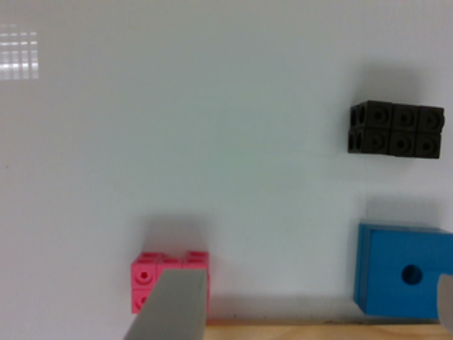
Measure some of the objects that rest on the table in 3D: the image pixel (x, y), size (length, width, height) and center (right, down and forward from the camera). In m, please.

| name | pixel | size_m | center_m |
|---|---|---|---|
| black cube block | [370, 114] | [0.021, 0.020, 0.038] | [0.114, -0.043, 0.348] |
| black cube block | [365, 140] | [0.024, 0.018, 0.037] | [0.111, -0.023, 0.349] |
| pink cube block | [145, 267] | [0.020, 0.020, 0.038] | [-0.063, 0.080, 0.354] |
| black cube block | [351, 135] | [0.016, 0.005, 0.016] | [0.105, -0.024, 0.360] |

